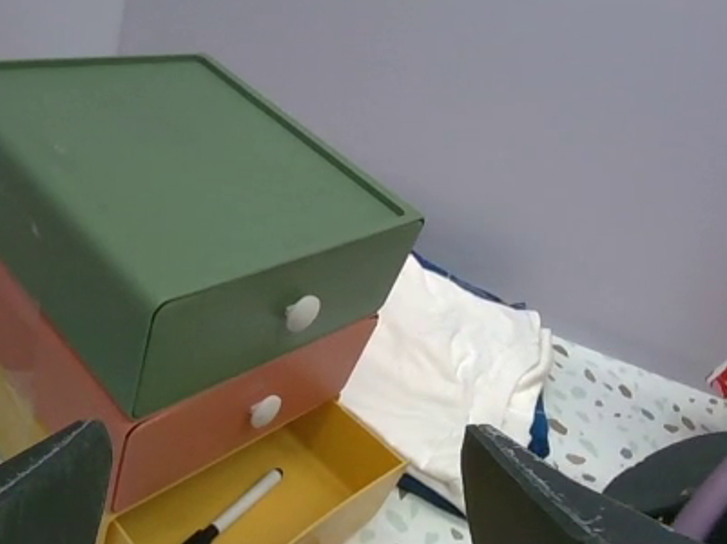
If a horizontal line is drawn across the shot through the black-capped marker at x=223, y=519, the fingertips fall above it.
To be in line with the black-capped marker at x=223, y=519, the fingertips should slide 2.1 inches to the left.
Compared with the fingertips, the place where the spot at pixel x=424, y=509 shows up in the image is lower.
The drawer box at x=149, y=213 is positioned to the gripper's left.
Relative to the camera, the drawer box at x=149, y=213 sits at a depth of 12.5 inches.
